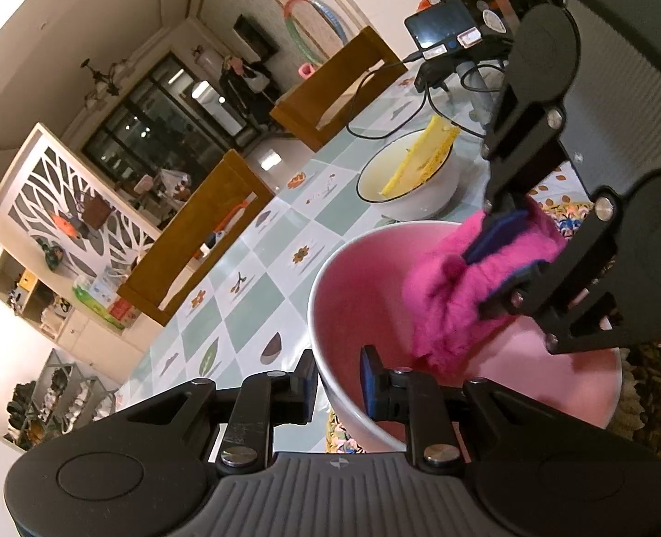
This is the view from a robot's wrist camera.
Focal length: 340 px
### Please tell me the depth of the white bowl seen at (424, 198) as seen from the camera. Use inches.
approx. 12.2 in

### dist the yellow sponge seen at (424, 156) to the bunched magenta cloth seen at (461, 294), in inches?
approx. 6.4 in

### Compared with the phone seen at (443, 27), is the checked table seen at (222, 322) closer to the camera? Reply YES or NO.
NO

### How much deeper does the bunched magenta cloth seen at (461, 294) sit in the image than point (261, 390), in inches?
approx. 2.8 in

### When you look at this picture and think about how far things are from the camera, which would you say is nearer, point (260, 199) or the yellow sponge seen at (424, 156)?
the yellow sponge seen at (424, 156)

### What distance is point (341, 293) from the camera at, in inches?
approx. 6.6 in

